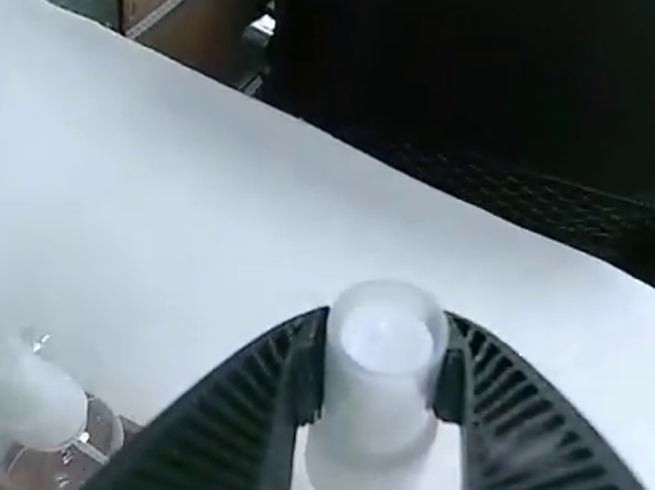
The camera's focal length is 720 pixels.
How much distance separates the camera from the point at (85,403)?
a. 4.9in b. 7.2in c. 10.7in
c.
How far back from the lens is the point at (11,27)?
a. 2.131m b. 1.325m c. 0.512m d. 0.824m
c.
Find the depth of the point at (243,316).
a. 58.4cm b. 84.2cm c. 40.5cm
c.
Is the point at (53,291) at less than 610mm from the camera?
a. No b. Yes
b.
